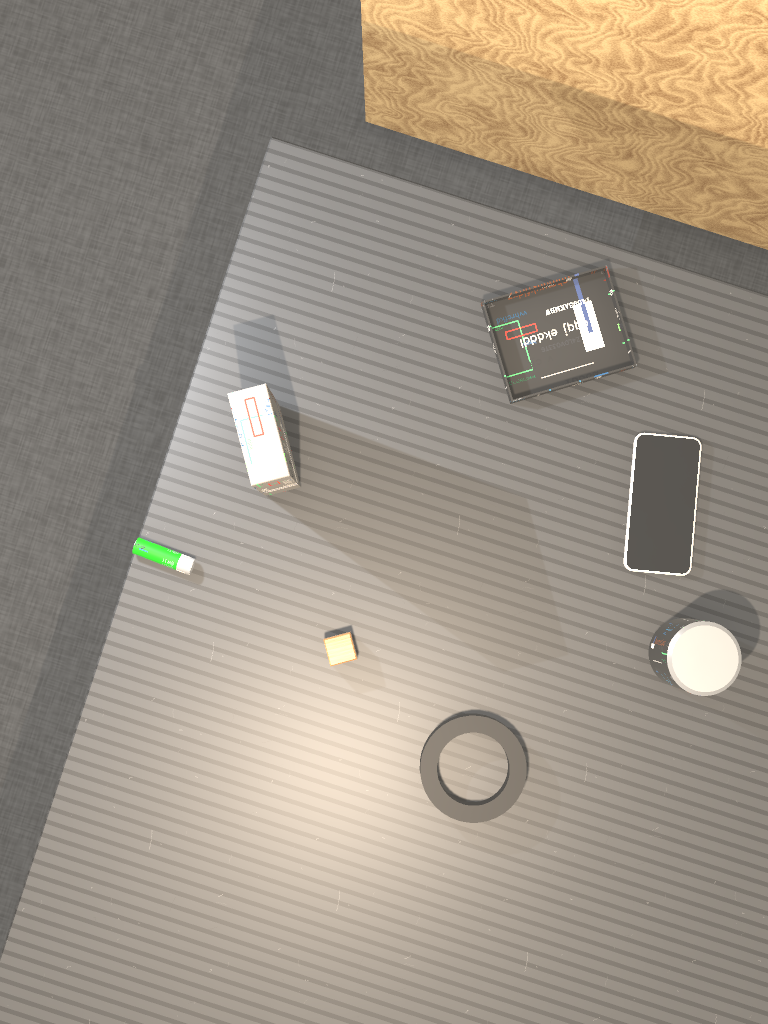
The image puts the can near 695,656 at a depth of 144 cm.
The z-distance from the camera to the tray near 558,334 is 157 cm.
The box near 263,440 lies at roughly 139 cm from the camera.
